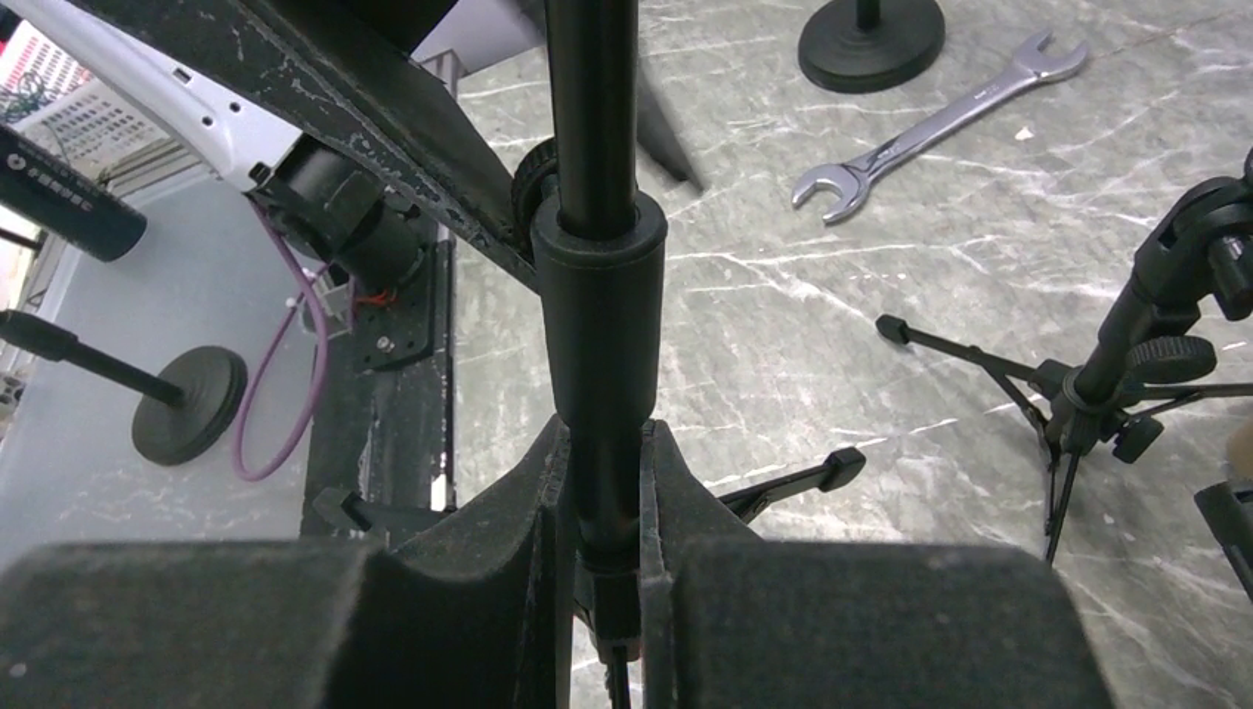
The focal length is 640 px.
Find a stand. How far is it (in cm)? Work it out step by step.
Position in the image: (872, 40)
Opposite edges: (798, 46), (941, 46)
Size in pixels = 941 - 798 = 143 px
Physical size ≈ 10.7 cm
Distance from the camera = focal length * physical size / size in pixels = 640 * 10.7 / 143 = 47.9 cm
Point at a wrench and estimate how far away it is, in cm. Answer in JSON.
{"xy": [1033, 70], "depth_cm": 44.3}
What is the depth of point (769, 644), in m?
0.030
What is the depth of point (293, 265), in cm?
54.1
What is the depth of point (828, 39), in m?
0.510
